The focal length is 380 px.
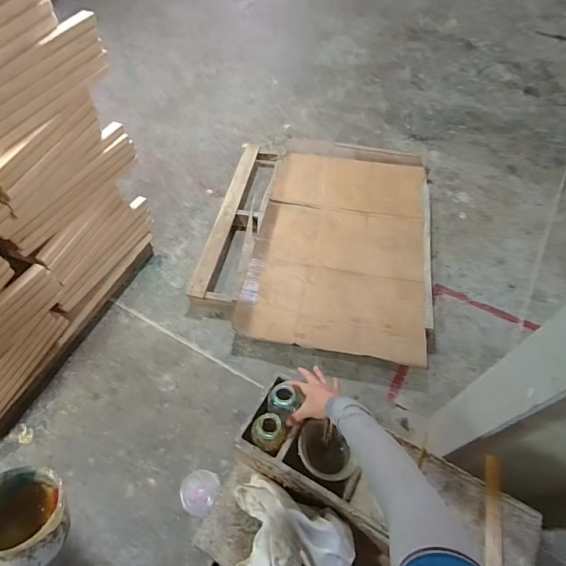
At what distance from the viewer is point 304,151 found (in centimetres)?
208.6

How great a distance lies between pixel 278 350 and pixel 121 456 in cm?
68.5

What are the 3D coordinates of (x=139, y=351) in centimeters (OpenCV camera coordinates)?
(-59.0, 28.0, 151.5)

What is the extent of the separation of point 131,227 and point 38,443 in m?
0.910

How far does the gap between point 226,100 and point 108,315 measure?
4.992ft

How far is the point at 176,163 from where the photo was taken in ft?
7.061

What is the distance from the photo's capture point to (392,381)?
1420 mm

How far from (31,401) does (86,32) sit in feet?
4.206

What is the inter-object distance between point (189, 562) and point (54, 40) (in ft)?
5.154

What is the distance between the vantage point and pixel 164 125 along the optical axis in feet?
8.269

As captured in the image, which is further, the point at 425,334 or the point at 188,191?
the point at 188,191

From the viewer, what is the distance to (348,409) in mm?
581

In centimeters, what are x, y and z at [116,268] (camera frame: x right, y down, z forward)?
(-73.1, -6.2, 163.7)

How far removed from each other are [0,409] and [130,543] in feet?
2.162

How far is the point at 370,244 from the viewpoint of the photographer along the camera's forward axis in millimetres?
1744

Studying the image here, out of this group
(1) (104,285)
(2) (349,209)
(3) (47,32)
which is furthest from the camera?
(2) (349,209)

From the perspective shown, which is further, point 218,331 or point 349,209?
point 349,209

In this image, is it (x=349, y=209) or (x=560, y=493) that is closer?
(x=560, y=493)

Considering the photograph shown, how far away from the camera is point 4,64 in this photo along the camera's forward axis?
3.141 feet

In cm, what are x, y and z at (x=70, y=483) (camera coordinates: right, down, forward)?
(-72.4, 68.3, 123.0)

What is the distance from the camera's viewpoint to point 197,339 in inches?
61.62

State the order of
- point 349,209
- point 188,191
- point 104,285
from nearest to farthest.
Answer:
point 104,285 → point 349,209 → point 188,191

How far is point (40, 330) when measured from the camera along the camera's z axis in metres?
1.357
